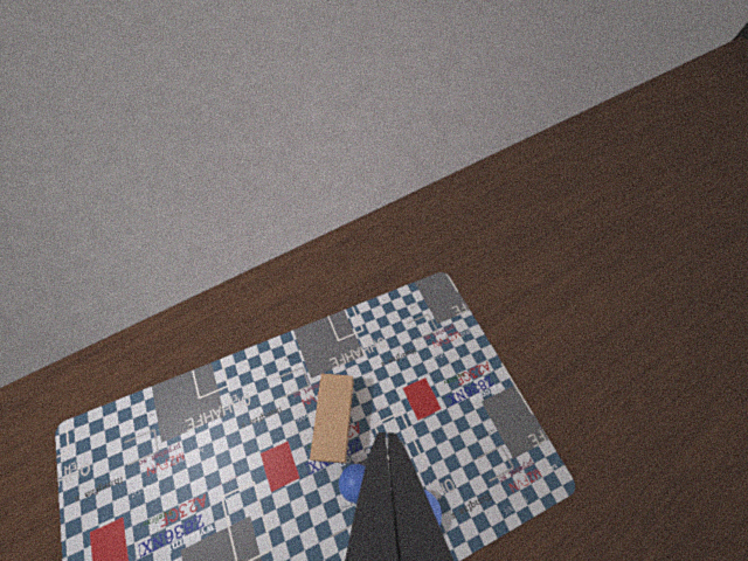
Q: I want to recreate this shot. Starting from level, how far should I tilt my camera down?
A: About 62°
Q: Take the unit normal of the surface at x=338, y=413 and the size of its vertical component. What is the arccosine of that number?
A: About 0°
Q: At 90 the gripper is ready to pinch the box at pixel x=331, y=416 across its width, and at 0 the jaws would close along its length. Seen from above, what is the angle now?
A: About 86°
